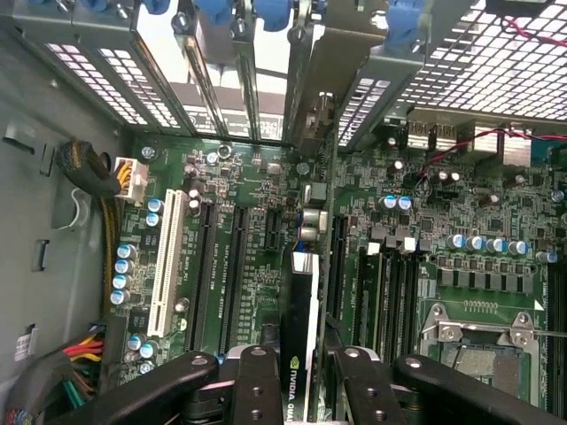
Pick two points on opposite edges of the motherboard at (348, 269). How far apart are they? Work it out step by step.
Real size ≈ 27.0 cm
Edges: (119, 256), (548, 282)
Apparent size = √((548 − 119)² + (282 − 256)²) = 430 px
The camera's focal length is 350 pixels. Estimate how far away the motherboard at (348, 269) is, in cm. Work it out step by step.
Distance = focal length × real size ÷ apparent size = 350 × 27.0 ÷ 430 = 22.0 cm
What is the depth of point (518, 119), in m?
0.197
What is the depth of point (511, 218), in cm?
22.7
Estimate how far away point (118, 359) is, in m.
0.199
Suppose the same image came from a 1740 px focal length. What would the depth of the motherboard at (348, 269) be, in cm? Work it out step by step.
Distance = focal length × real size ÷ apparent size = 1740 × 27.0 ÷ 430 = 109.3 cm
